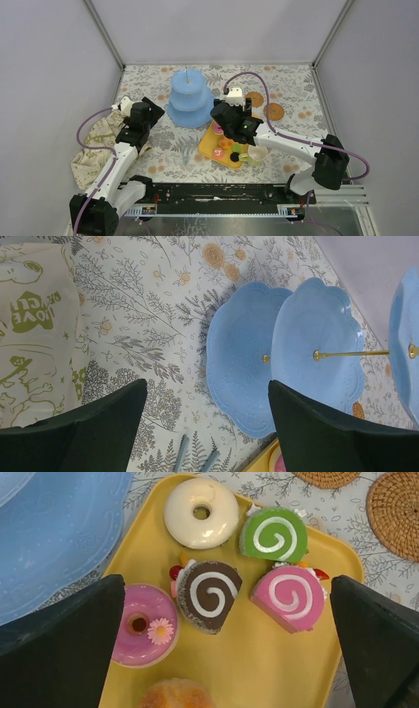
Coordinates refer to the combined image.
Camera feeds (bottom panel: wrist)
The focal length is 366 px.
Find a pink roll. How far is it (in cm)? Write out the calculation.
Position in the image: (289, 596)
Edge pixels: (267, 573), (320, 616)
Apparent size = √((320 - 267)² + (616 - 573)²) = 68 px
True size ≈ 5.7 cm
Distance = focal length · true size / apparent size = 366 · 5.7 / 68 = 30.7 cm
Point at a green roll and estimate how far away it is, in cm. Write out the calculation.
Position in the image: (274, 536)
Edge pixels: (242, 529), (307, 538)
Apparent size = √((307 - 242)² + (538 - 529)²) = 66 px
True size ≈ 5.7 cm
Distance = focal length · true size / apparent size = 366 · 5.7 / 66 = 31.6 cm
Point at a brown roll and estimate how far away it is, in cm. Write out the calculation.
Position in the image: (208, 594)
Edge pixels: (190, 621), (219, 562)
Apparent size = √((219 - 190)² + (621 - 562)²) = 66 px
True size ≈ 5.5 cm
Distance = focal length · true size / apparent size = 366 · 5.5 / 66 = 30.5 cm
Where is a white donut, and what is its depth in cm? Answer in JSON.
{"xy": [202, 512], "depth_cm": 35.6}
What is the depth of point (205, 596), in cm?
30.3
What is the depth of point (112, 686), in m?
0.303
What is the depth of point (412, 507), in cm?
38.6
